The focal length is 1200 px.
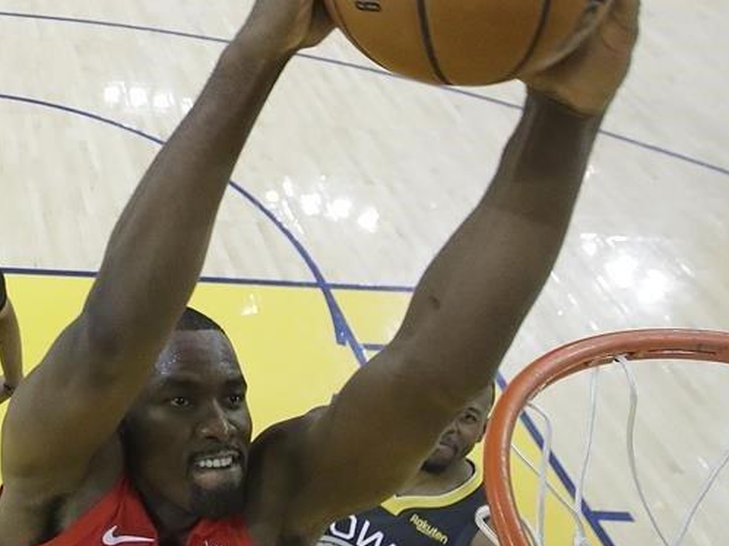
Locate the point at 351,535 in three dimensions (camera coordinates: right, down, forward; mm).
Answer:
(-34, 643, 2945)

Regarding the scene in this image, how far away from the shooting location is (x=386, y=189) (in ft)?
22.8

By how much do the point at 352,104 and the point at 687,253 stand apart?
232 cm

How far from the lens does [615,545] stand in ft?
15.7

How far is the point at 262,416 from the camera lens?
4957 millimetres

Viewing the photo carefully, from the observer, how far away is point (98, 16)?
8283 mm

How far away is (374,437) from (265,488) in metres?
0.25

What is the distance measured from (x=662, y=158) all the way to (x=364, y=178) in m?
2.11

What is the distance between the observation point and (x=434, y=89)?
8350 mm

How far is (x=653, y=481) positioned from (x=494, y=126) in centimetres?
329

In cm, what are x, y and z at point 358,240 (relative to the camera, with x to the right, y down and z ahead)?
(-4, -17, 640)

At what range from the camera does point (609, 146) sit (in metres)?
7.97

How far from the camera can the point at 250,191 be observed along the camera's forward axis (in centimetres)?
665

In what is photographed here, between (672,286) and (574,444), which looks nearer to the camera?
(574,444)

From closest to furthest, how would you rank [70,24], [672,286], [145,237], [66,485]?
1. [145,237]
2. [66,485]
3. [672,286]
4. [70,24]

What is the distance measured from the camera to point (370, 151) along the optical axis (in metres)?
7.33

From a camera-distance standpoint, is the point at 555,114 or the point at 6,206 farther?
the point at 6,206

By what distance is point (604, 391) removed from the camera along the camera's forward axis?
5.69 m

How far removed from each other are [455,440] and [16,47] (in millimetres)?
5576

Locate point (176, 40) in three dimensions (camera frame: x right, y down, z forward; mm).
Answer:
(-1287, -1590, 8126)

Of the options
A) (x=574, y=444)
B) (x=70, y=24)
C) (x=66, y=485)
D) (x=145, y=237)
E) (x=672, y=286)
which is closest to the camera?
(x=145, y=237)

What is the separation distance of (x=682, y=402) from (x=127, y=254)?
15.4 feet

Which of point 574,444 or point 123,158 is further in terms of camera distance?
point 123,158
